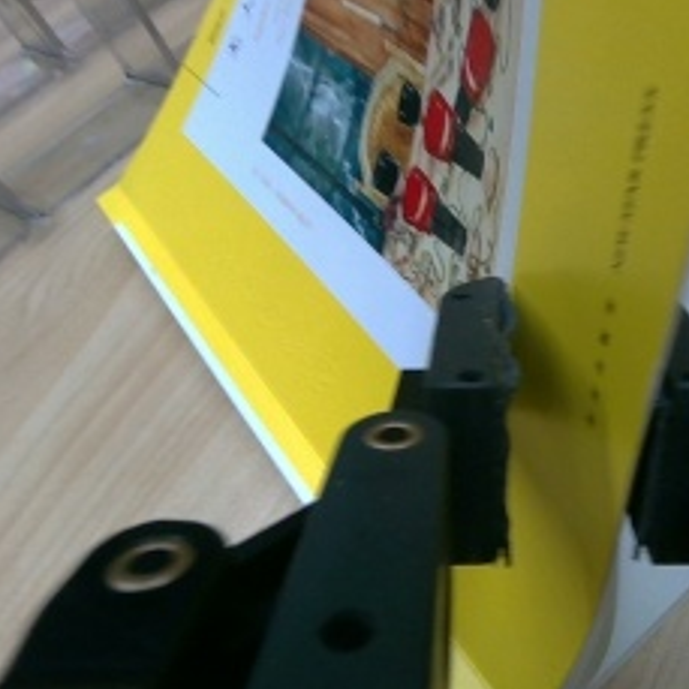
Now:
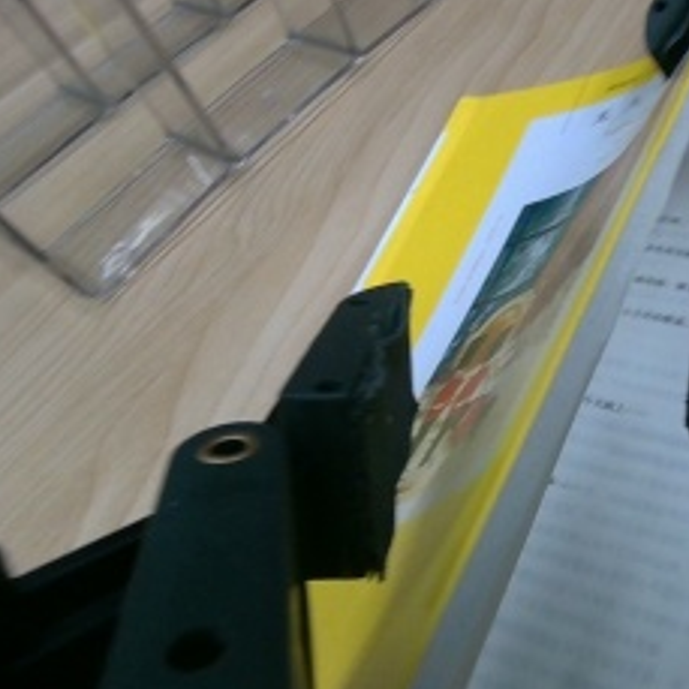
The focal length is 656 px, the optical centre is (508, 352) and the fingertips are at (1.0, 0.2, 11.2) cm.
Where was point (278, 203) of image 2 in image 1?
[80, 264]
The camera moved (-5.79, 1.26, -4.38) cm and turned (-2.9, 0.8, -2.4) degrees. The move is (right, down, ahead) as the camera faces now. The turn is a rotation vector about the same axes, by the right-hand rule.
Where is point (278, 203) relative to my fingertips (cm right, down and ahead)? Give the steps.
Match in image 1: (80, 264)
Lens distortion: small
Corrected for the turn = (80, 264) rotated by (2.9, -0.8, 2.4) degrees = (68, 211)
Disparity in x = 68 - 278 = -210 px
Pixels from centre = 68 - 508 = -440 px
Depth = (focal length · move right - pixels from centre · move ahead) / disparity = (656 · (-5.79) - (-440) · (-4.38)) / (-210) = (-3798.24 - 1927.2) / (-210) = -5725.44 / (-210) = 27.3 cm
Right of the camera ≈ -9.7 cm
Down from the camera ≈ -6.3 cm
Offset = (right, down, depth) - fingertips = (-9.7, -6.3, 27.3) - (1.0, 0.2, 11.2) = (-10.7, -6.5, 16.1) cm
Between the fingers? no
